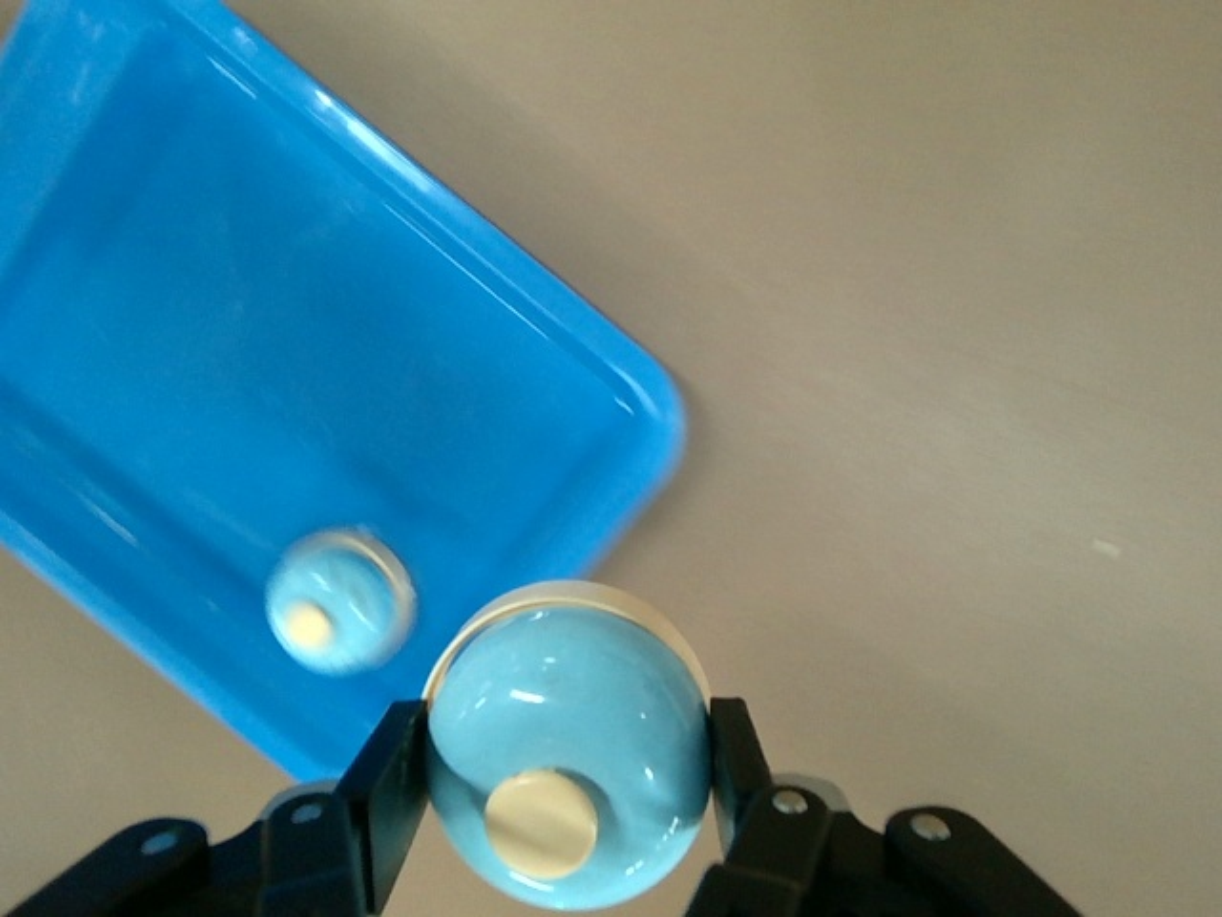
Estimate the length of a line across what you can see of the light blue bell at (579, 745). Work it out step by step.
Actual size ≈ 5.4 cm
Endpoints: (426, 750), (708, 742)
Size in the image = √((708 − 426)² + (750 − 742)²) = 282 px
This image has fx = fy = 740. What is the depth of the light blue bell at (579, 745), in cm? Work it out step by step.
Depth = focal length × actual size ÷ size in the image = 740 × 5.4 ÷ 282 = 14.2 cm
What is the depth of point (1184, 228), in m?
0.301
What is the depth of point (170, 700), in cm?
38.8
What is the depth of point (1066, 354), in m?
0.314
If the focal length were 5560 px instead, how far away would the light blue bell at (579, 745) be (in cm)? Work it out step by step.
Depth = focal length × actual size ÷ size in the image = 5560 × 5.4 ÷ 282 = 106.5 cm
